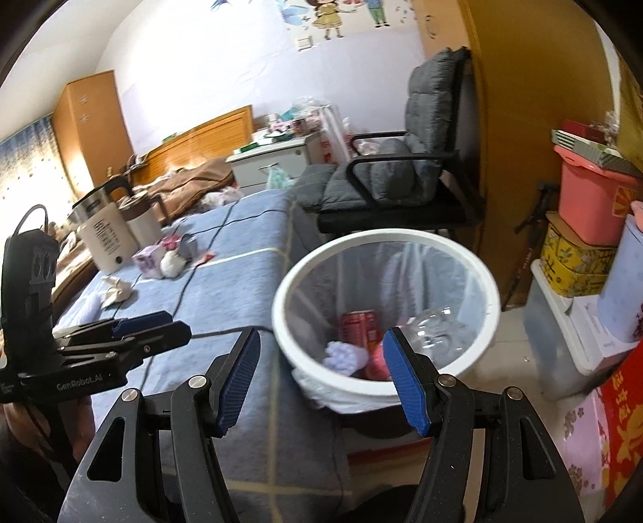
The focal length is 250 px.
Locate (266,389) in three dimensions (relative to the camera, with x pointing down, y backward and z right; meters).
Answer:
(0.102, -0.193, -0.046)

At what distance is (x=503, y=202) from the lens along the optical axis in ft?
1.78

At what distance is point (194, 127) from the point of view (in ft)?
4.47

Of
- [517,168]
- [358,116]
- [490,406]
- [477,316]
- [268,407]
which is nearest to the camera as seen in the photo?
[490,406]

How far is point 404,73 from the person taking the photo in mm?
958

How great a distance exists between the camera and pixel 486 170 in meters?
0.51

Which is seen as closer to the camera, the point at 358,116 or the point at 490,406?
the point at 490,406

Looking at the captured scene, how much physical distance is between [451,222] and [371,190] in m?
0.24

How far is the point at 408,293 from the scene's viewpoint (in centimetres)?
36.1

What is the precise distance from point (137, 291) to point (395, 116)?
1.39m

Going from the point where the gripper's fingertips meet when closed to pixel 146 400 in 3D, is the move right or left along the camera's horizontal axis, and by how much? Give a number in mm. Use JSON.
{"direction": "left", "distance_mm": 63}

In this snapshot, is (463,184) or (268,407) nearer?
(268,407)

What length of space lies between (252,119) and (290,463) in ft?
5.20

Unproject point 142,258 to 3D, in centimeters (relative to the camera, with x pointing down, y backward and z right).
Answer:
(-2.2, -36.1, -31.8)

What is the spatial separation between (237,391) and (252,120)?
5.128 feet

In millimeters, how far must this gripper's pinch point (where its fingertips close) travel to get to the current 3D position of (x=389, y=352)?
38

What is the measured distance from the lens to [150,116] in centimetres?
144.5

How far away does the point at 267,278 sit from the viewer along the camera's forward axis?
0.31 m

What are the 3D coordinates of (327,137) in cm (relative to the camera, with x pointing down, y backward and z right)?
(-67.8, -113.5, 3.9)

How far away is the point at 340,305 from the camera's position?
37.4cm

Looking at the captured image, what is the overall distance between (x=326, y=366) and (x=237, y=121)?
153.7 centimetres

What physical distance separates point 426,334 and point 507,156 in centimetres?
59.6

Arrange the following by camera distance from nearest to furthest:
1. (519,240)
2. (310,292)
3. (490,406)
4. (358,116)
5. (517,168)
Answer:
(490,406) < (310,292) < (517,168) < (519,240) < (358,116)

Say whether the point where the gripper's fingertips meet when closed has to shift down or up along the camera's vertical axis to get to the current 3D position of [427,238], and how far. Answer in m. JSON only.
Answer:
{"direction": "up", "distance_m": 0.079}

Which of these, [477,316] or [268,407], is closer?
[268,407]

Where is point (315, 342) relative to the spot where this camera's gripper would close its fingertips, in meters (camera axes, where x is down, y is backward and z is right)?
(0.049, -0.159, -0.006)

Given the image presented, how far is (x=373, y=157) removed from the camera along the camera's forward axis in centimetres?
51.8
